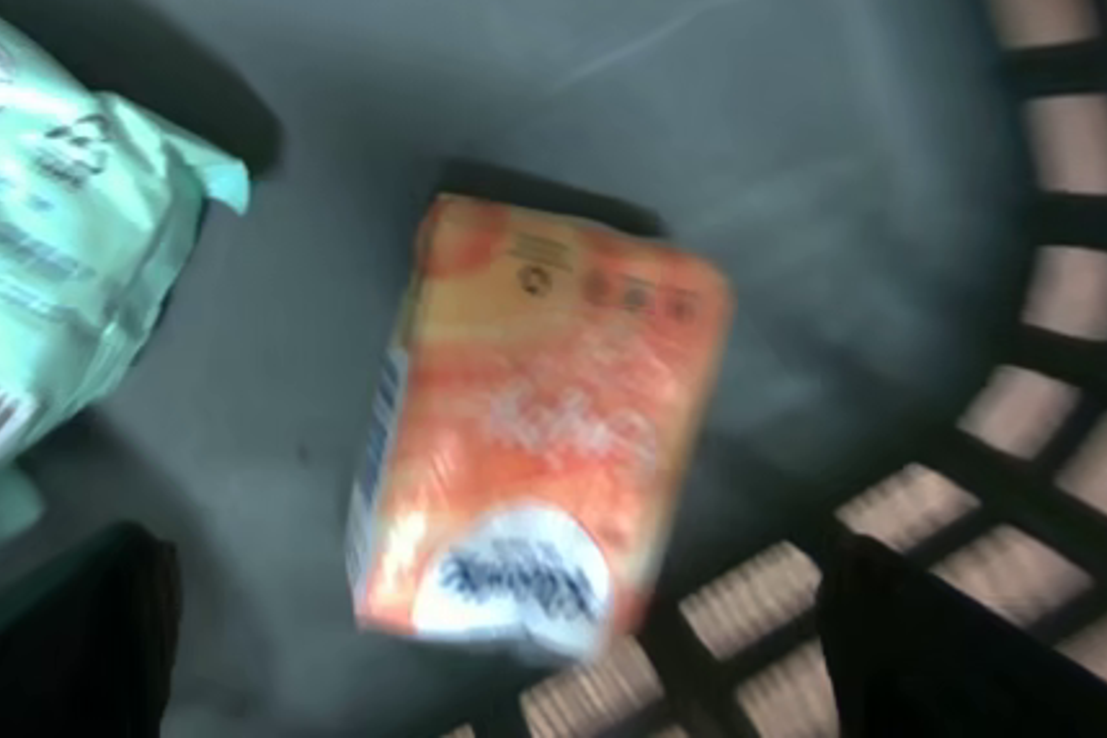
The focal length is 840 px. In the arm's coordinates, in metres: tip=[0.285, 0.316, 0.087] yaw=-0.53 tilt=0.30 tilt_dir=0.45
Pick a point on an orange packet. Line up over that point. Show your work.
Orange packet: at (561, 323)
Going straight down, the gripper lands at: (441, 425)
Gap right in the image ≈ 0.020 m
Gap up in the image ≈ 0.016 m
Image right, in the arm's axes = (cos(yaw), sin(yaw)) = (cos(-0.53), sin(-0.53)) = (0.863, -0.506)
Image up, in the arm's axes = (-sin(yaw), cos(yaw)) = (0.506, 0.863)
Move = gap right × image right + gap up × image up = 0.020 × (0.863, -0.506) + 0.016 × (0.506, 0.863) = (0.025, 0.004) m
Goal = tip + move = (0.285, 0.316) + (0.025, 0.004) = (0.310, 0.320) m
Length of the move = √(0.025² + 0.004²) = 0.025 m
Lined up before moving (within 0.02 m)? 0.025 ≥ 0.02, so no
